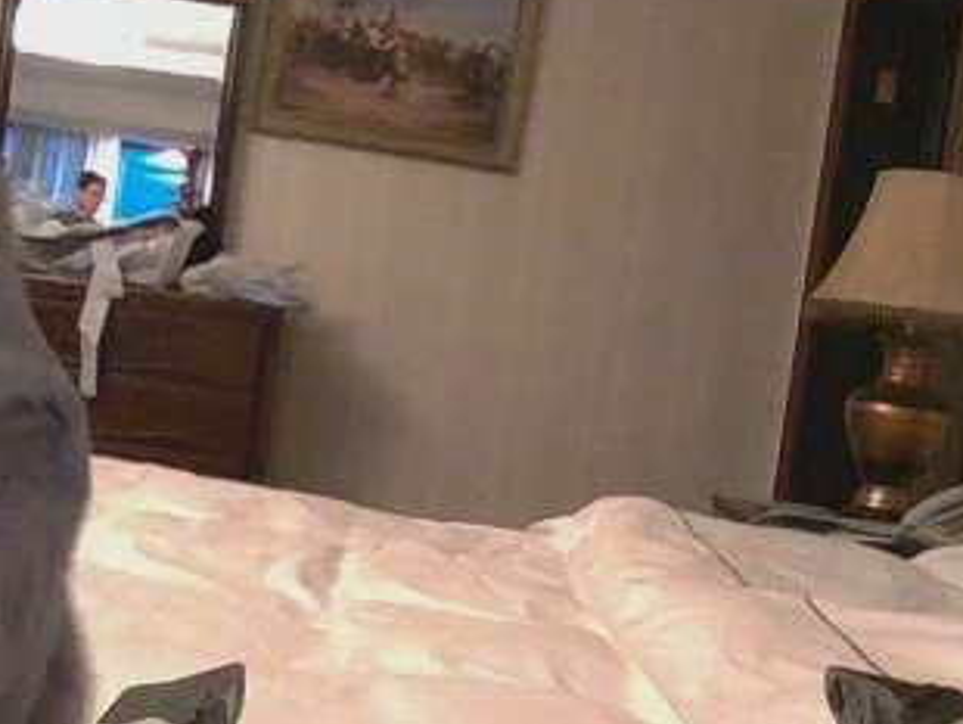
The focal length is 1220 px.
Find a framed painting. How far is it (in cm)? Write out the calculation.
Position in the image: (402, 45)
Edges: (265, 26), (532, 71)
Span in the image = sqrt((532 - 265)**2 + (71 - 26)**2) = 271 px
Actual span ~ 82.2 cm
Depth = focal length * actual span / span in the image = 1220 * 82.2 / 271 = 370.1 cm
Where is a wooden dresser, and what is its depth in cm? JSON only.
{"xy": [187, 362], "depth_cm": 323.0}
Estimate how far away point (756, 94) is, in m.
3.844
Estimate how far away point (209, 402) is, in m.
3.243
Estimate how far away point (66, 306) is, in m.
3.179
